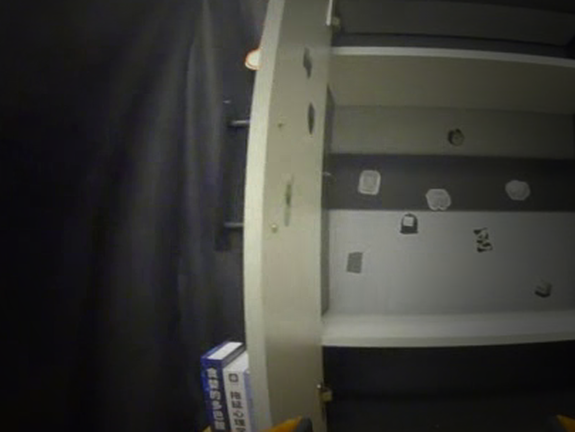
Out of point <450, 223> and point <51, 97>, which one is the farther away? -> Point <450, 223>.
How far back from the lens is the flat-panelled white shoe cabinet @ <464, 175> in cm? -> 81 cm.
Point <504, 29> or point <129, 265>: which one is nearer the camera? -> Point <504, 29>.
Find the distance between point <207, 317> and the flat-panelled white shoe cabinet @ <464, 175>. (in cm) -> 69 cm.
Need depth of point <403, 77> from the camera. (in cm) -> 67 cm.
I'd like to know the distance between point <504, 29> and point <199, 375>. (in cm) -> 111 cm.
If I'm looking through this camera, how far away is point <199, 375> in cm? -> 106 cm.
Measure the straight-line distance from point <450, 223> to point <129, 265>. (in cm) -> 65 cm.
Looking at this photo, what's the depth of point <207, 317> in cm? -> 106 cm.
